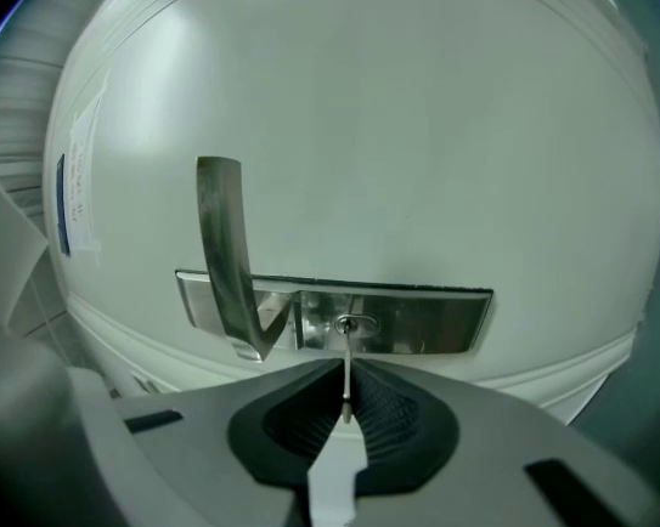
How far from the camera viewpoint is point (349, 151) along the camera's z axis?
0.391ft

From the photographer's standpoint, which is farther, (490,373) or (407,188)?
(490,373)

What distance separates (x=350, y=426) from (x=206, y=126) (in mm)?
369

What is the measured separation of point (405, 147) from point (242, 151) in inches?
4.90

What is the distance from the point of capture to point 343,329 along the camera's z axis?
150 mm

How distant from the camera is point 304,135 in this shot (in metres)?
0.12

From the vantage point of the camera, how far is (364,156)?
118 millimetres

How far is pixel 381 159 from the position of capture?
4.61 inches

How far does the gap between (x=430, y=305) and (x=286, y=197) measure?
14.3cm

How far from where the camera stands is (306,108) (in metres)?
0.11

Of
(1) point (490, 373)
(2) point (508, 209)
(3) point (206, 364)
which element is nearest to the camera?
(2) point (508, 209)

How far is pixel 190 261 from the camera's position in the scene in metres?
0.17

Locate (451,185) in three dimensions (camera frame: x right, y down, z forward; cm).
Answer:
(8.8, -5.9, 11.3)

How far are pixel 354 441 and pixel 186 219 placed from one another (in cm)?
33.7

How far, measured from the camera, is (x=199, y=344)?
20.6 centimetres

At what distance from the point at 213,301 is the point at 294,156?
152 mm

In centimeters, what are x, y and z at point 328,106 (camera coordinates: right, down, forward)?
(-0.3, -11.5, 11.1)

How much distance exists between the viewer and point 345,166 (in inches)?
4.84

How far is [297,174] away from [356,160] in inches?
1.75

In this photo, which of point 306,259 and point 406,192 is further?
point 306,259

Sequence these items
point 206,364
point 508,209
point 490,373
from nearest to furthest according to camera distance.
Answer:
point 508,209 < point 490,373 < point 206,364

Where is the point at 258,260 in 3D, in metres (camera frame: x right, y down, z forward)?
(-0.062, -0.003, 0.155)
